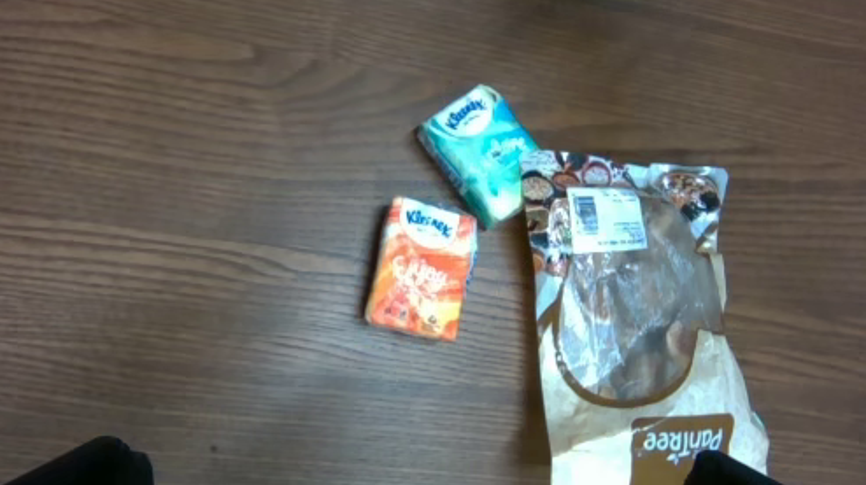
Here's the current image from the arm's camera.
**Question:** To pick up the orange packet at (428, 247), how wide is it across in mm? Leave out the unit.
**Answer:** 51

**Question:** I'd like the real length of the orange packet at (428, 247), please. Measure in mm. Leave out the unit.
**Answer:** 71

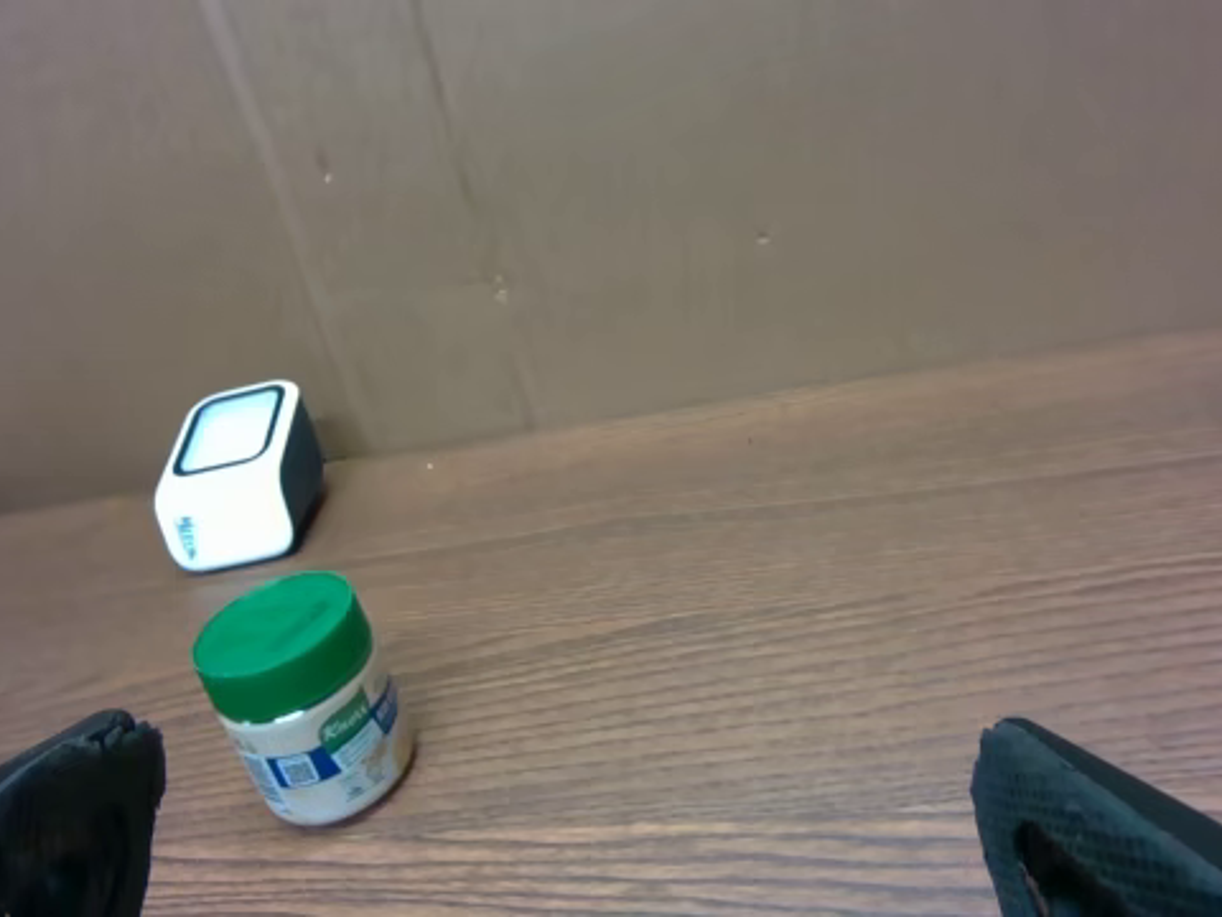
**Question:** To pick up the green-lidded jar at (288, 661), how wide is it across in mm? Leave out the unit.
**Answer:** 62

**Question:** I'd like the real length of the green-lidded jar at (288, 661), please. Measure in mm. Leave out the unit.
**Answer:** 100

